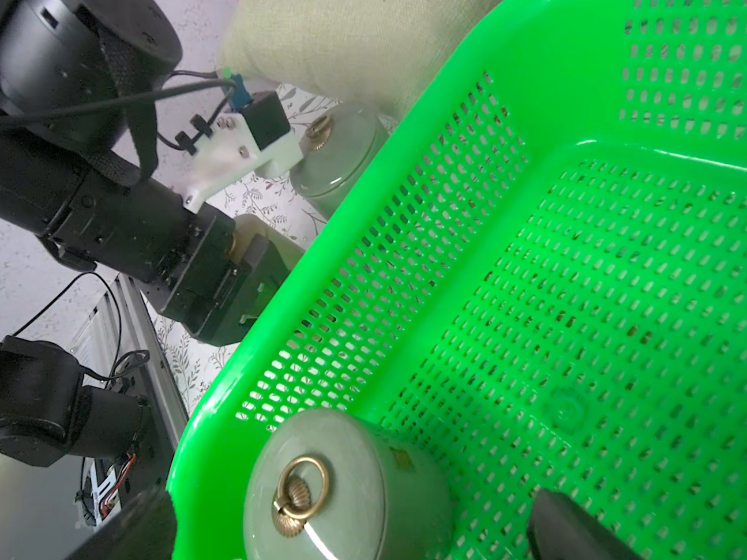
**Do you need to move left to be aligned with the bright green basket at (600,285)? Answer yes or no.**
No.

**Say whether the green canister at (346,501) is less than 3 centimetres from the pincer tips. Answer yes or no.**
No.

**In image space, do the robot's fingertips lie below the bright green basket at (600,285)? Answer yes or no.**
Yes.

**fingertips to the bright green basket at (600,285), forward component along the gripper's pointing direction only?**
143 millimetres.

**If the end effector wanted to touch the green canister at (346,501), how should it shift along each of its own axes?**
3 millimetres to the left; 54 millimetres down; 45 millimetres forward.

